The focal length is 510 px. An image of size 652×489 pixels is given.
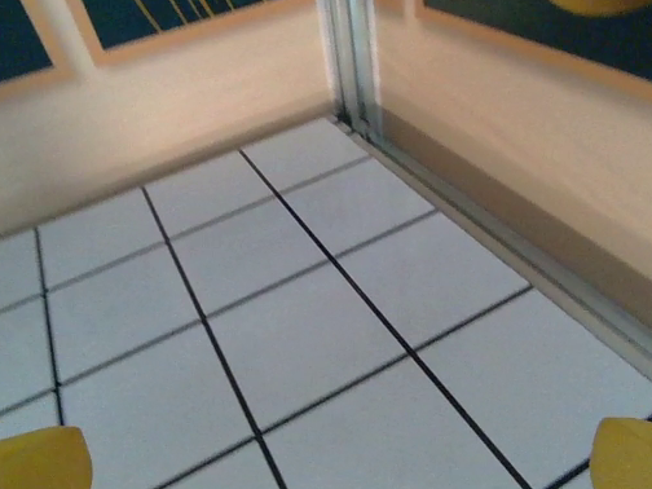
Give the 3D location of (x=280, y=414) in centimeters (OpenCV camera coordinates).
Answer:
(-2.6, 9.6, 28.4)

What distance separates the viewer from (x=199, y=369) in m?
0.32

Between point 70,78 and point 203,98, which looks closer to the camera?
point 70,78

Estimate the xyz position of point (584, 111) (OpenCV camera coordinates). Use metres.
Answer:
(0.167, -0.086, 0.333)

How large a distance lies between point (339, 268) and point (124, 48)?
0.28 metres

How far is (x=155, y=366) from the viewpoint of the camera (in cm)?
32.2

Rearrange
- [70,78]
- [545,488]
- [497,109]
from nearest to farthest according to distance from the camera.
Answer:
[545,488] < [497,109] < [70,78]

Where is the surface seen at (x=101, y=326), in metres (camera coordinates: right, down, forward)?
(-0.158, 0.058, 0.355)

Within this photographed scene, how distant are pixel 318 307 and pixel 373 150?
210mm

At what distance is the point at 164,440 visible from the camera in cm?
28.1

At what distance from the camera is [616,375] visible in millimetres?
273

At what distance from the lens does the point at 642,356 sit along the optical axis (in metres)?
0.28

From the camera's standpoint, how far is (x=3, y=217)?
47.3cm

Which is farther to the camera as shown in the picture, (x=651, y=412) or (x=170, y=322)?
(x=170, y=322)

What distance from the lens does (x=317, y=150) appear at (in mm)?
493

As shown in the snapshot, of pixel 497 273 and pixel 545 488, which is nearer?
pixel 545 488

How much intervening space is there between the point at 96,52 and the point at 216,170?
0.468ft

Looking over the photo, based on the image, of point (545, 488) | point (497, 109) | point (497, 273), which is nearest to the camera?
point (545, 488)

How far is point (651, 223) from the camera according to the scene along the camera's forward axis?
316 mm

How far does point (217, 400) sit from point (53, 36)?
33.7 cm

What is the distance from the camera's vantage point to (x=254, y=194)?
0.45m

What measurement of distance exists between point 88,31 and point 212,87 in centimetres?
11.8

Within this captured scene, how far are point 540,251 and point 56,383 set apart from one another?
0.35 meters
